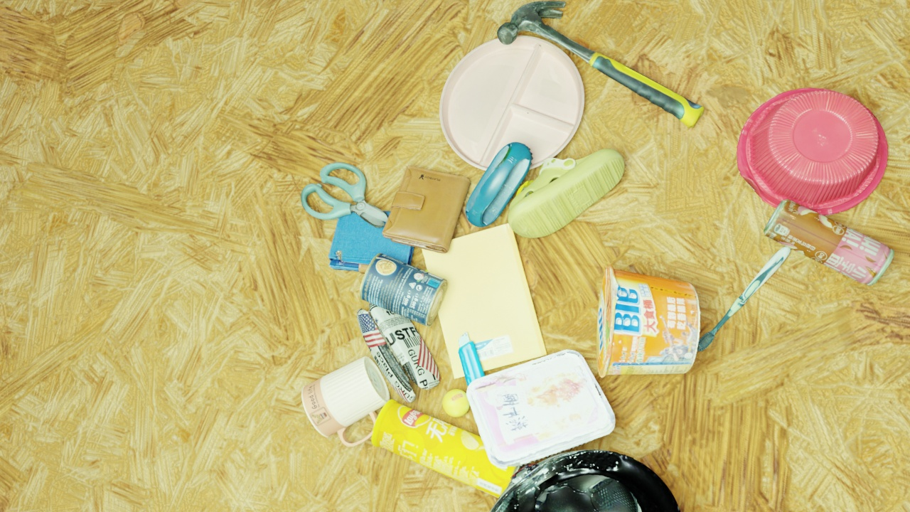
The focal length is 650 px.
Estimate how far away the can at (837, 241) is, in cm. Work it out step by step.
Opposite edges: (773, 214), (885, 270)
Physical size across the line of sight ≈ 16.8 cm
Size in the image = √((885 - 773)² + (270 - 214)²) = 125 px
Depth = focal length × physical size / size in the image = 650 × 16.8 / 125 = 87.4 cm
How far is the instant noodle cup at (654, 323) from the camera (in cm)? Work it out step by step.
Opposite edges: (647, 275), (647, 374)
Physical size across the line of sight ≈ 13.2 cm
Size in the image = 374 - 275 = 99 px
Depth = focal length × physical size / size in the image = 650 × 13.2 / 99 = 86.7 cm
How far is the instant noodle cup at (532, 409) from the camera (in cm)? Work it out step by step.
Opposite edges: (477, 429), (601, 388)
Physical size across the line of sight ≈ 17.8 cm
Size in the image = √((601 - 477)² + (429 - 388)²) = 131 px
Depth = focal length × physical size / size in the image = 650 × 17.8 / 131 = 88.3 cm
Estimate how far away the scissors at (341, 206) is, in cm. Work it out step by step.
Opposite edges: (302, 204), (387, 215)
Physical size across the line of sight ≈ 13.9 cm
Size in the image = √((387 - 302)² + (215 - 204)²) = 86 px
Depth = focal length × physical size / size in the image = 650 × 13.9 / 86 = 105.1 cm
